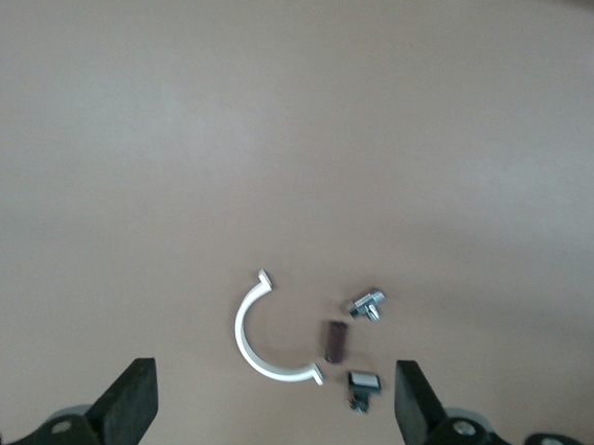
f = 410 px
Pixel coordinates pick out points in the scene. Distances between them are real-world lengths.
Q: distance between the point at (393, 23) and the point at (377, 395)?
~57.7 centimetres

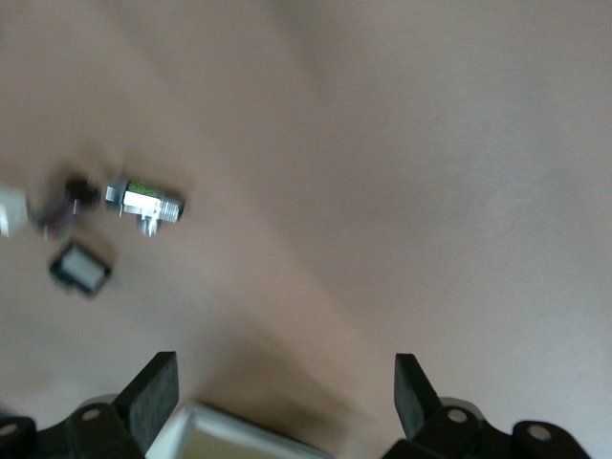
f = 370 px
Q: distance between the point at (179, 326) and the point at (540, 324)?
~38.3 centimetres

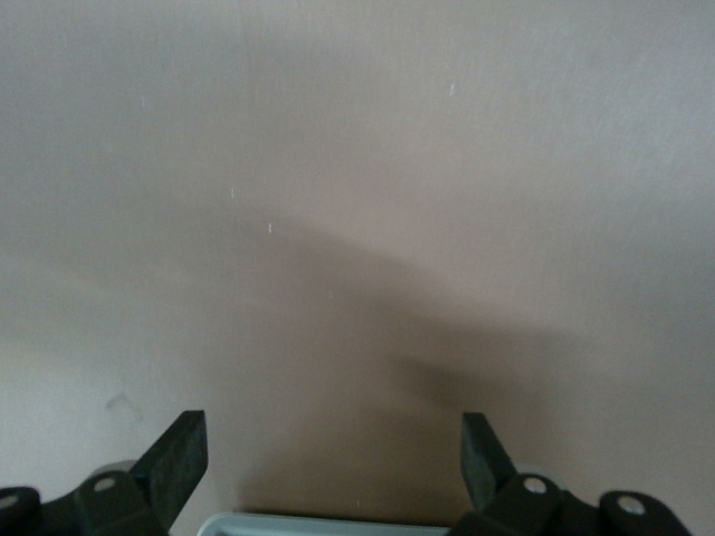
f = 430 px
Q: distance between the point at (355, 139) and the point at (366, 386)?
~14.1 centimetres

